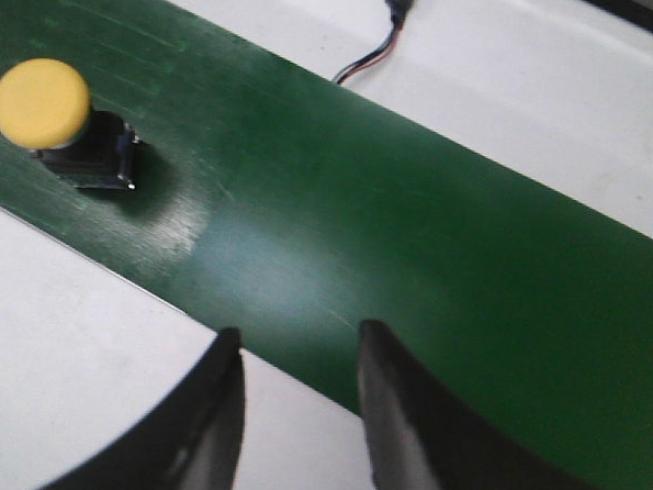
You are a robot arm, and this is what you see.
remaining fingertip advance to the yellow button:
4.6 in
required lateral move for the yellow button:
left
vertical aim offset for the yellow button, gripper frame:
1.6 in up
